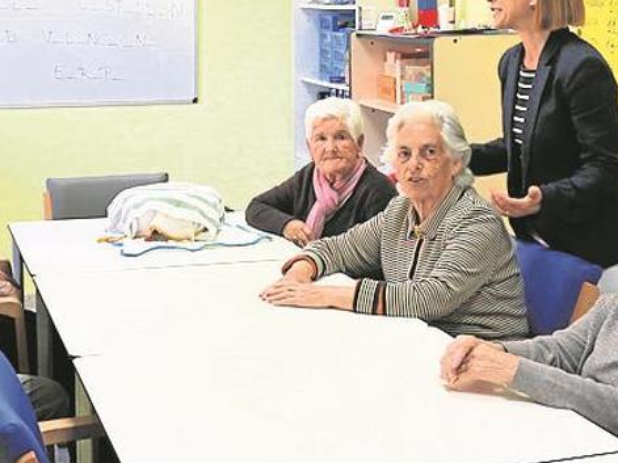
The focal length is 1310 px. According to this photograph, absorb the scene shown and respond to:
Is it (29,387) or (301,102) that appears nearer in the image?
(29,387)

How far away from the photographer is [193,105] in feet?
22.3

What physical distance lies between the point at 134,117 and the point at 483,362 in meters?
4.65

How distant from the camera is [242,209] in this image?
7.01 metres

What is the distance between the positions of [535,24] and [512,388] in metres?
1.50

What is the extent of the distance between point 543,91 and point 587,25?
126cm

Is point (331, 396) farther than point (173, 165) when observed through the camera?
No

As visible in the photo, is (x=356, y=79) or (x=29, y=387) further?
(x=356, y=79)

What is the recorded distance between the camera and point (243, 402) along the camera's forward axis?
90.9 inches

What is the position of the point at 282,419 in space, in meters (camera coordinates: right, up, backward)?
(-0.04, -0.32, -2.21)

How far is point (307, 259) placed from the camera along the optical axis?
3308mm

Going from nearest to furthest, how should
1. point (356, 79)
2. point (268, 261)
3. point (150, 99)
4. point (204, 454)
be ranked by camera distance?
point (204, 454)
point (268, 261)
point (356, 79)
point (150, 99)

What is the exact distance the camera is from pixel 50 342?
380cm

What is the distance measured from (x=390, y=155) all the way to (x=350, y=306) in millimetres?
394

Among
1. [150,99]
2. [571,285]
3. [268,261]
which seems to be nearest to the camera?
[571,285]

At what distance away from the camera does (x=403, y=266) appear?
3144 mm

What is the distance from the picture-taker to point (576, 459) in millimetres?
2023

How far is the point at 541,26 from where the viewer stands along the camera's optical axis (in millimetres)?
3497

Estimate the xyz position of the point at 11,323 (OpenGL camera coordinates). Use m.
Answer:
(-0.90, -0.28, -3.96)

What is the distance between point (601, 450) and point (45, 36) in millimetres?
4932

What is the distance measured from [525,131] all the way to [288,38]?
11.6 ft

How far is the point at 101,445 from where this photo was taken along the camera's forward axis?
125 inches

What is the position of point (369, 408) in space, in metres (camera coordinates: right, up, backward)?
(0.10, -0.30, -2.26)
